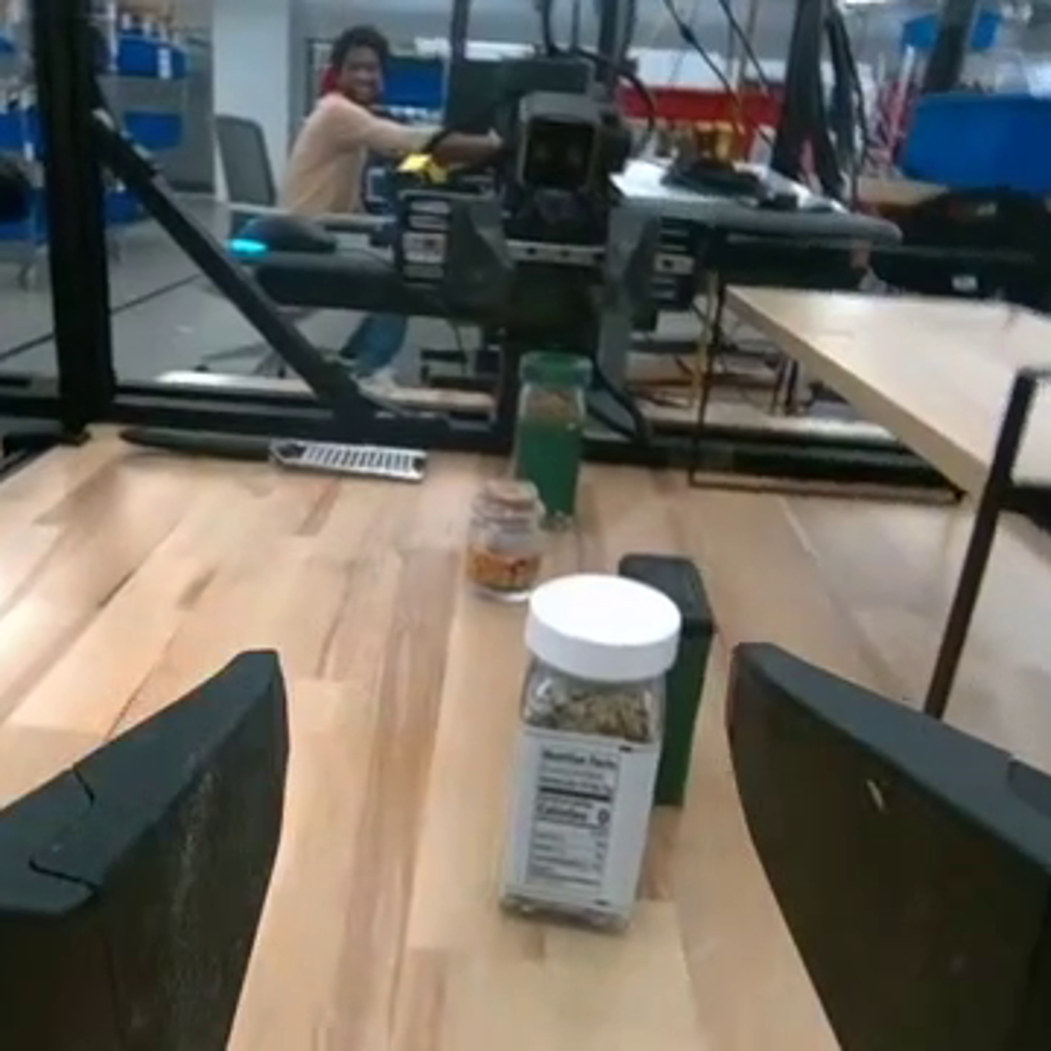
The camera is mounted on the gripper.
1. The white-lidded jar — how long is it in centimeters? Tell me briefly.
End to end, the white-lidded jar spans about 11.2 cm.
